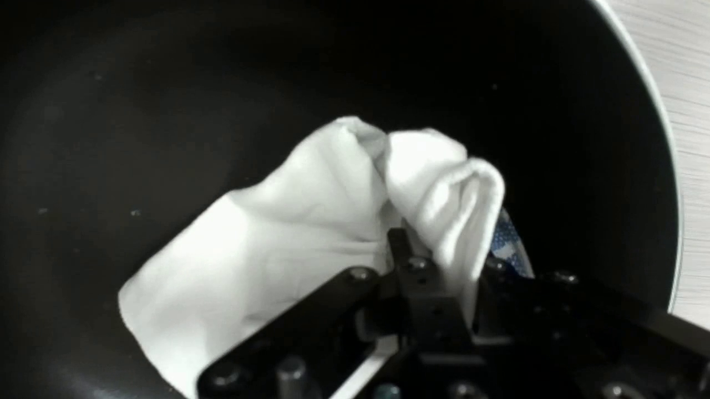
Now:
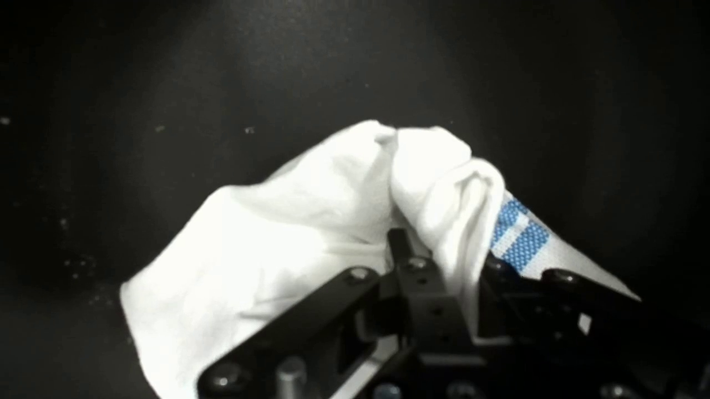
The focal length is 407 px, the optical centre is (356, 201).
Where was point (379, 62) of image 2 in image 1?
[175, 162]
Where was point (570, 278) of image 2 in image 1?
on the gripper
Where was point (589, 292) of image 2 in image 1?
on the gripper
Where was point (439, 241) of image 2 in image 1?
moved
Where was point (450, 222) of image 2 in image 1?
moved
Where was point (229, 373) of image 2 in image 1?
on the gripper
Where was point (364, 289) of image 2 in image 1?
on the gripper
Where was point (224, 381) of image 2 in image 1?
on the gripper
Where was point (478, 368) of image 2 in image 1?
on the gripper
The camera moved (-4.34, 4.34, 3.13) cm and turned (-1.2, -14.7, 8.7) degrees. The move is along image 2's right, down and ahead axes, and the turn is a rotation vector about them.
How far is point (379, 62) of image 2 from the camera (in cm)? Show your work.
In image 1: (175, 162)
Lens distortion: small
With the camera's turn undone = (175, 162) rotated by (1.2, 14.7, -8.7) degrees = (285, 175)
Shift in y = 175 - 62 = 113 px
Pixels from centre = 175 - 201 = -26 px
Depth = (focal length * move down - pixels from centre * move ahead) / shift = (407 * 4.34 - (-26) * 3.13) / 113 = (1766.38 - (-81.38)) / 113 = 1847.76 / 113 = 16.4 cm
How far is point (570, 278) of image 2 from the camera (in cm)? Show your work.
In image 1: it moves with the camera, so can't triangulate
Depth ~ 12.0 cm
